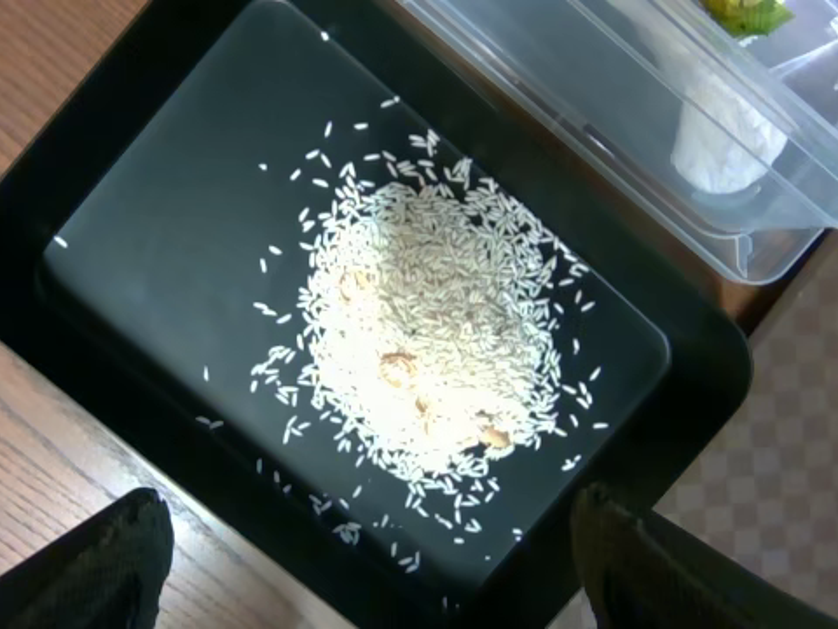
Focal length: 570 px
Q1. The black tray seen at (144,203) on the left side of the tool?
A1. yes

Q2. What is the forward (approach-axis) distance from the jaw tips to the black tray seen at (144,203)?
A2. Roughly 17.0 centimeters.

